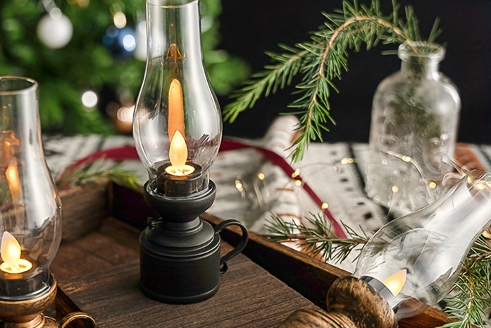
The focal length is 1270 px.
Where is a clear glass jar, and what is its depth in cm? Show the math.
Location: (413, 130)
Opposite edges: (399, 212), (427, 43)
Size in pixels = √((427 − 399)² + (212 − 43)²) = 171 px
True size ≈ 11.9 cm
Distance = focal length × true size ÷ size in pixels = 1270 × 11.9 ÷ 171 = 88.4 cm
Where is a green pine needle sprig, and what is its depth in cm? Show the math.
Location: (325, 63)
Opposite edges: (228, 120), (410, 6)
Size in pixels = √((410 − 228)² + (120 − 6)²) = 215 px
True size ≈ 13.2 cm
Distance = focal length × true size ÷ size in pixels = 1270 × 13.2 ÷ 215 = 78.0 cm
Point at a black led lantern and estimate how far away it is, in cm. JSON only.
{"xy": [179, 156], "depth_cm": 68.0}
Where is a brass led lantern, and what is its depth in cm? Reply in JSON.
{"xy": [16, 243], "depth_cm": 63.5}
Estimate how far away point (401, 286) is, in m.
0.654
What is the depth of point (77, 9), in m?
1.081
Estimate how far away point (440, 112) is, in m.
0.870
